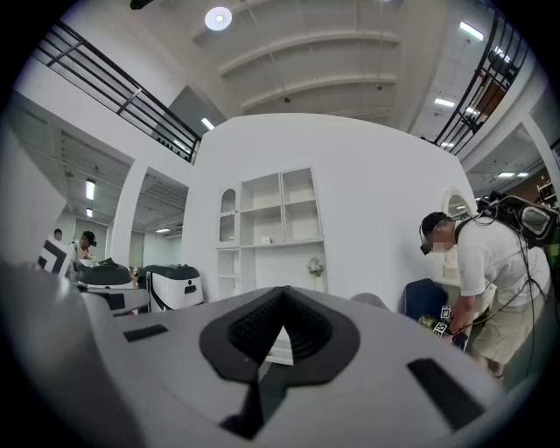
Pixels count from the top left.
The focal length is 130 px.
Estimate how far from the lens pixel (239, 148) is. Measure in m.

about 1.8 metres

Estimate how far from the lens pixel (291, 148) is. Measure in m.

about 1.5 metres

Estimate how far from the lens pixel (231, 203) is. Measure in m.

about 1.2 metres

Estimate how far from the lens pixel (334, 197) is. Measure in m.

about 1.2 metres

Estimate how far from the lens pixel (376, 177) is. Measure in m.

about 1.1 metres

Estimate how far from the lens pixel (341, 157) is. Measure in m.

about 1.2 metres

